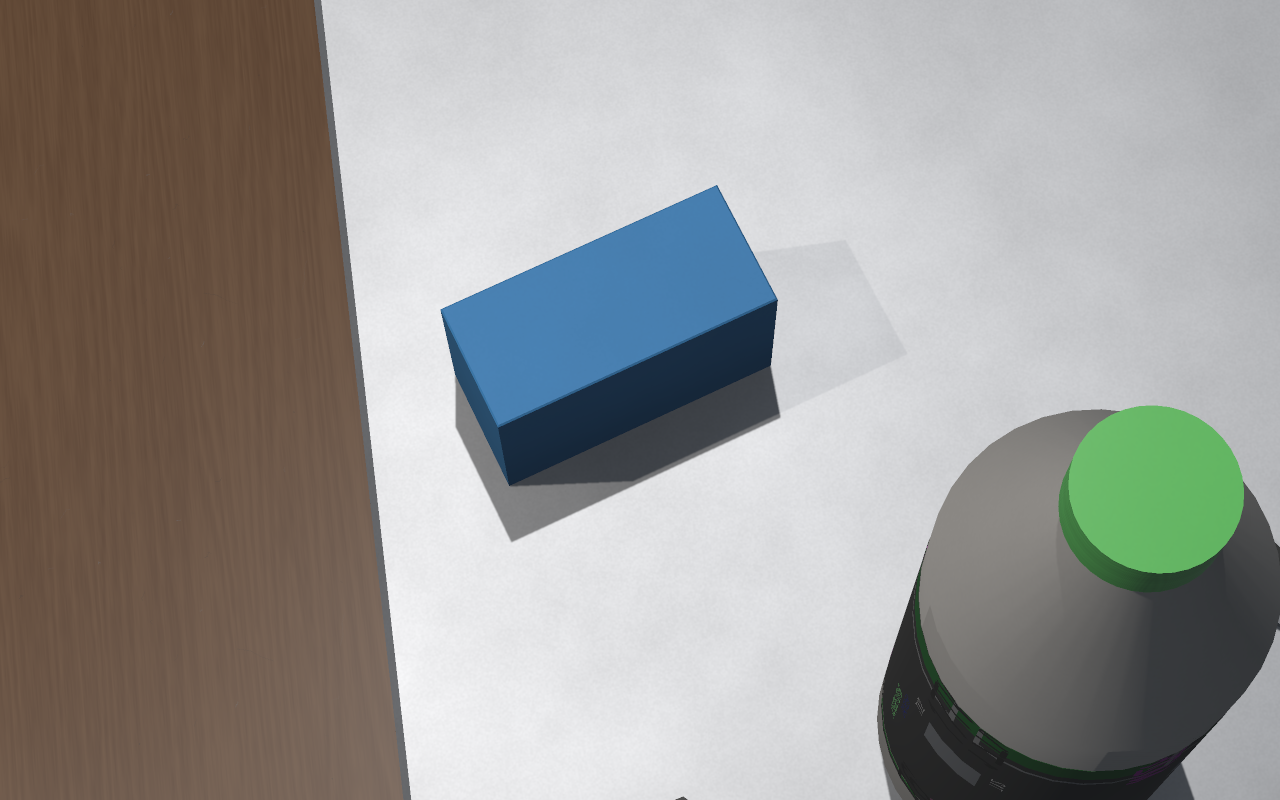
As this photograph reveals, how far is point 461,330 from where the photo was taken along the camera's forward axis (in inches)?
25.39

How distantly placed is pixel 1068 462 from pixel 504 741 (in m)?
0.20

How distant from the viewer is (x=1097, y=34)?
72.0 centimetres

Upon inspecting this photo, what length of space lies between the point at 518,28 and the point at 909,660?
0.741ft

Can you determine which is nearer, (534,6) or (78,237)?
(534,6)

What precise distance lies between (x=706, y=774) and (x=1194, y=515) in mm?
213

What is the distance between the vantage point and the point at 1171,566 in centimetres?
47.2

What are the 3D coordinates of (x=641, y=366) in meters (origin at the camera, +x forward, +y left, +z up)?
(0.645, 0.000, 0.008)

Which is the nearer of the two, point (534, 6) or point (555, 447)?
point (555, 447)

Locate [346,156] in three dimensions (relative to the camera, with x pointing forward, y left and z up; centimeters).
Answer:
(71.1, 7.5, 6.2)

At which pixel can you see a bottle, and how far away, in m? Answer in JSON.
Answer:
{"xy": [1080, 612], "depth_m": 0.499}

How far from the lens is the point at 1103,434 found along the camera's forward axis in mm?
480

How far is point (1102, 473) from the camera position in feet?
1.57

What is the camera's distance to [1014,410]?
0.69 m

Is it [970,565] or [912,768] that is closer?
[970,565]

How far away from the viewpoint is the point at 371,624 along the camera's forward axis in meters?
1.30

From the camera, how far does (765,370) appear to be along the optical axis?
2.269 feet

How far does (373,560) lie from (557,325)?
68.3cm
